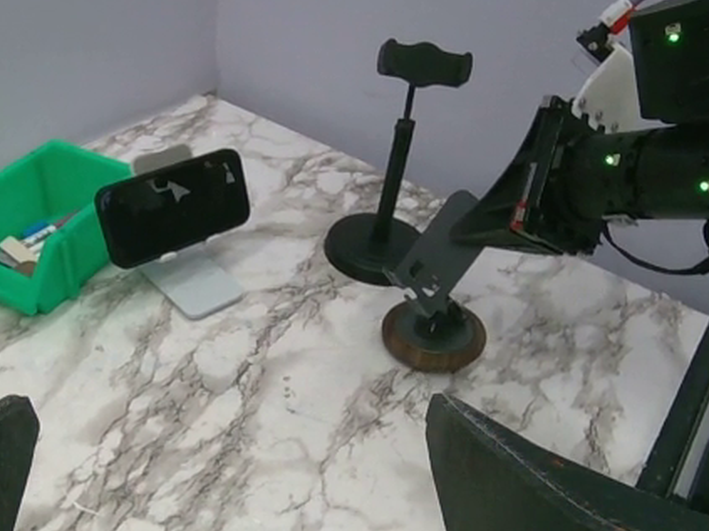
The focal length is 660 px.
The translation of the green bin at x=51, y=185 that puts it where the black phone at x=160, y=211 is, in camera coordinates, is 5 in right, 2 in down and 4 in back.
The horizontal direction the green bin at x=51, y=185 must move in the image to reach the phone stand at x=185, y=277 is right.
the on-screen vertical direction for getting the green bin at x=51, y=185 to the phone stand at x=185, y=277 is down
